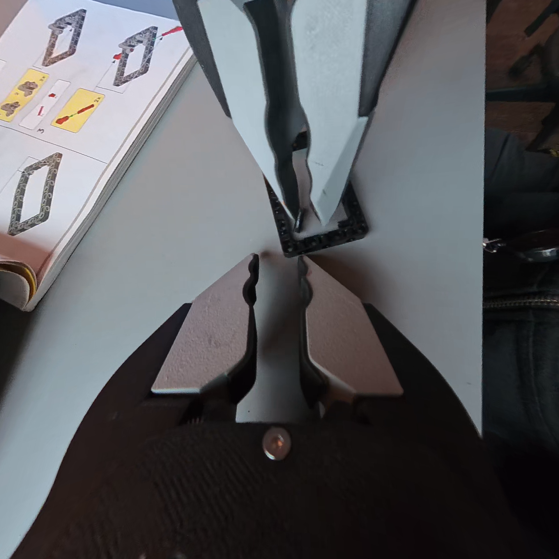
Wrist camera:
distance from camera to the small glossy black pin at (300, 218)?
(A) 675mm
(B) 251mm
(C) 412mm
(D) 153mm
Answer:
D
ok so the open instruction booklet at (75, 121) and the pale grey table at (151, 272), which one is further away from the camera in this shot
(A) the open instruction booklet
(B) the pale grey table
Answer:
A
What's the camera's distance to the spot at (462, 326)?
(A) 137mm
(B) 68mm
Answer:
A
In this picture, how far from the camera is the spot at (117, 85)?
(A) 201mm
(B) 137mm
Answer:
A
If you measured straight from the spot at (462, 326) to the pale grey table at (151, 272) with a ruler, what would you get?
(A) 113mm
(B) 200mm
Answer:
B
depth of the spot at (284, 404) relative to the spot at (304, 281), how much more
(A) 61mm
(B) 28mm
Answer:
B
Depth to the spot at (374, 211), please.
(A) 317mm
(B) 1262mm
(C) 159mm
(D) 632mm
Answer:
C
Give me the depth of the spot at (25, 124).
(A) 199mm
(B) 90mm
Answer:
A
